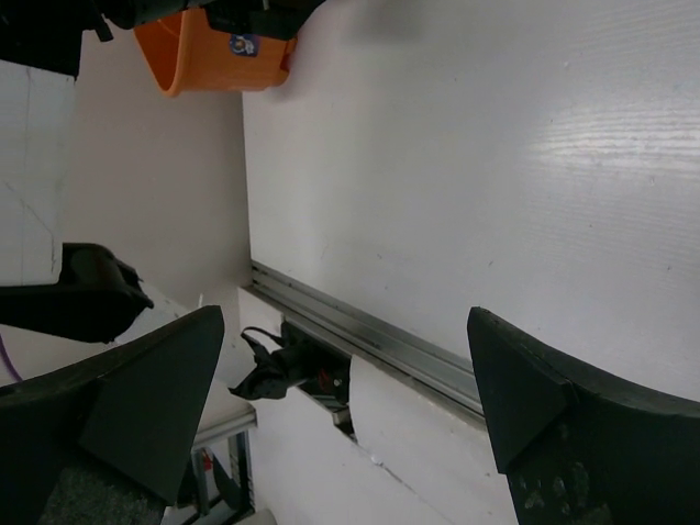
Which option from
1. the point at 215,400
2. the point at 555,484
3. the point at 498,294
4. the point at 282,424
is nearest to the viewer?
the point at 555,484

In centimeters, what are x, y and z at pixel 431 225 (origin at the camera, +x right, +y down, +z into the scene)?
(8.7, -3.9, 45.8)

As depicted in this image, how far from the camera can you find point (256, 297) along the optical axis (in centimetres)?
84.8

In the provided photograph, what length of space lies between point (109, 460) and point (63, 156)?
1.066 ft

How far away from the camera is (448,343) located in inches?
18.31

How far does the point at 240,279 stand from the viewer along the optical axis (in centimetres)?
91.3

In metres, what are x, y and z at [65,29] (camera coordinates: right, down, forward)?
(-0.188, -0.154, 0.286)

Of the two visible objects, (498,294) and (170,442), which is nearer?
(170,442)

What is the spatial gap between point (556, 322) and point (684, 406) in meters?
0.320

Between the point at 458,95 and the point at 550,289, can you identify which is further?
the point at 458,95

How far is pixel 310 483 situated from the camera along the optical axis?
2.615 feet

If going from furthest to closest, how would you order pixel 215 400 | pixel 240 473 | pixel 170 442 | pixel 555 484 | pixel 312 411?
pixel 240 473 → pixel 215 400 → pixel 312 411 → pixel 170 442 → pixel 555 484

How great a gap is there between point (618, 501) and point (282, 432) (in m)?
0.868

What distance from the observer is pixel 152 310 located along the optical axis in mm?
441

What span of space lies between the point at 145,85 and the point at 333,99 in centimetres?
38.4

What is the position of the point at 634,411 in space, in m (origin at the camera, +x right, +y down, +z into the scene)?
(0.040, 0.021, 0.059)

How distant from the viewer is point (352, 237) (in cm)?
57.8

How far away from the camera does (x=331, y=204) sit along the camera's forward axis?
606 mm

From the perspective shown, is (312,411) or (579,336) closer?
(579,336)

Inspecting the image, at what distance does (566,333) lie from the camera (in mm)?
354

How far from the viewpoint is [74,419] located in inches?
2.91

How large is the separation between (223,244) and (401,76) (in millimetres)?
545

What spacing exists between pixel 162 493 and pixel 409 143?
420 millimetres
